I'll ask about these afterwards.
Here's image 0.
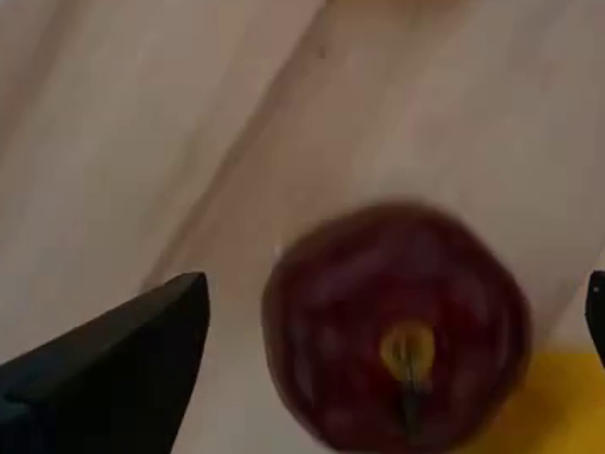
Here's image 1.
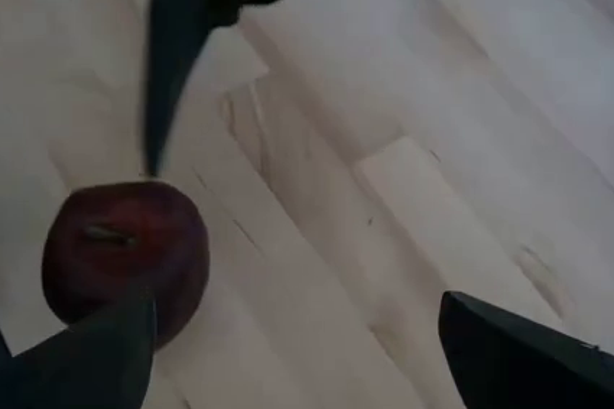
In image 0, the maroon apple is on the right.
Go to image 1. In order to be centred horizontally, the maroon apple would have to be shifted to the right.
